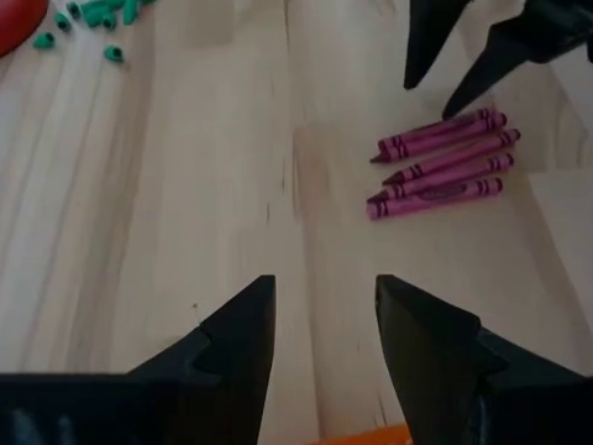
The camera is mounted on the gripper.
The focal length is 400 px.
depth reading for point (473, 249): 22 centimetres
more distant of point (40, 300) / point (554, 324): point (40, 300)
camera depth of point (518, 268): 22 centimetres
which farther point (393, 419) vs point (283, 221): point (283, 221)
